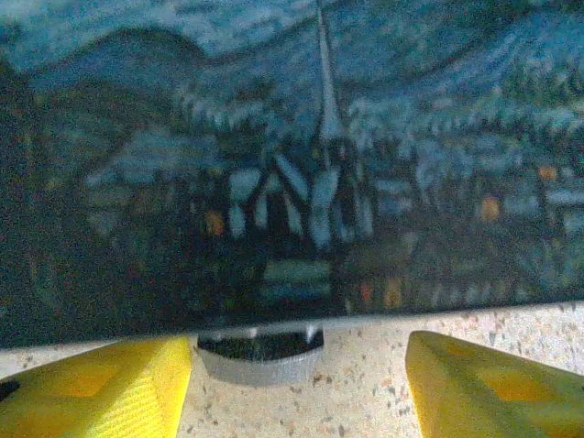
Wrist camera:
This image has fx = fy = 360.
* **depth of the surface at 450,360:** 72 mm
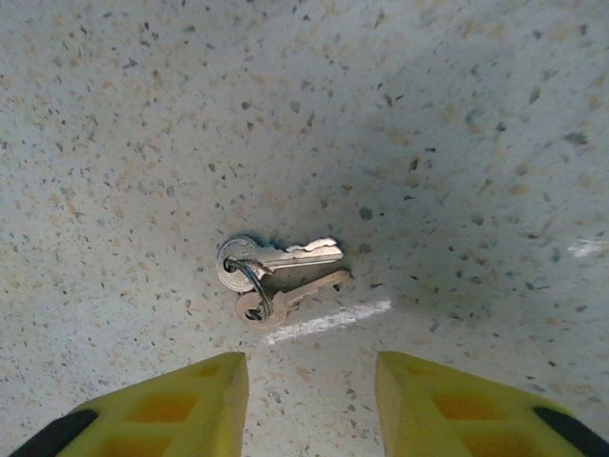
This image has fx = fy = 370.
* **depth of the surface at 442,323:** 105 mm
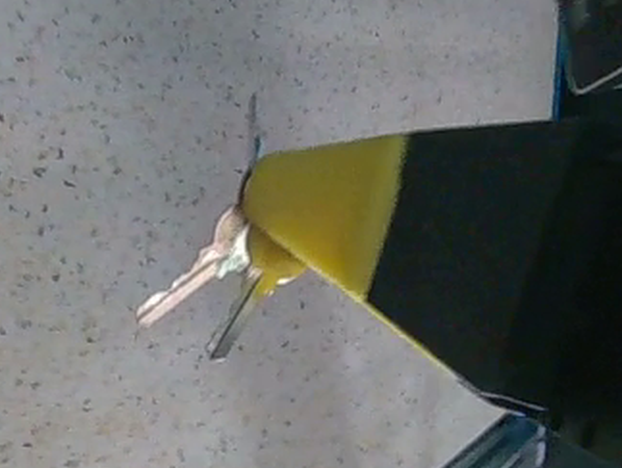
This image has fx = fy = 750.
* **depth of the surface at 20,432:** 233 mm
